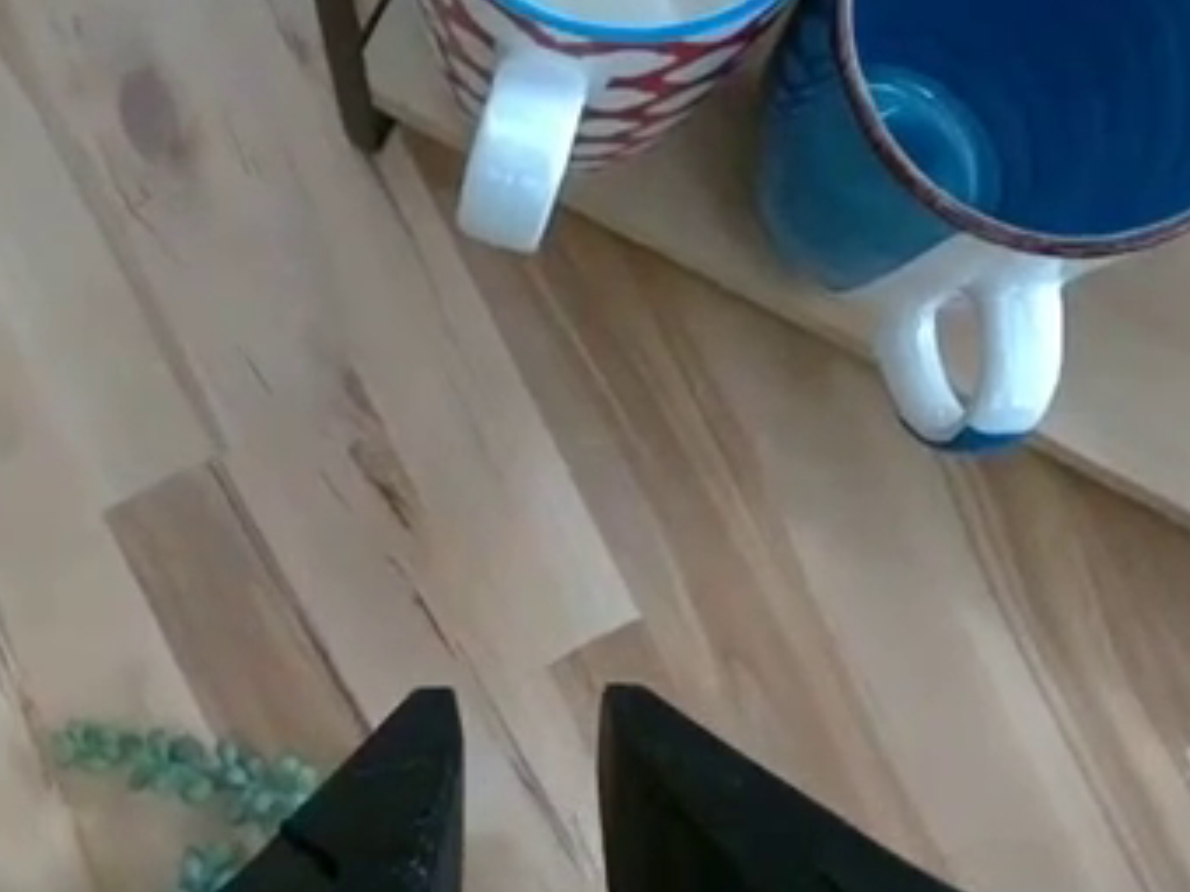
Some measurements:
> How distant is the white handle at (537,96) from the blue mug at (1044,64) (cm)?
13.2 cm
> Depth check: which is nearer the camera, the blue mug at (1044,64) or the white handle at (537,96)?
the white handle
> Sanity check: how long is the white handle at (537,96) really (cm)?
3.5 cm
> How wide is the white handle at (537,96), so I know how far to open the claw (cm)?
1.7 cm
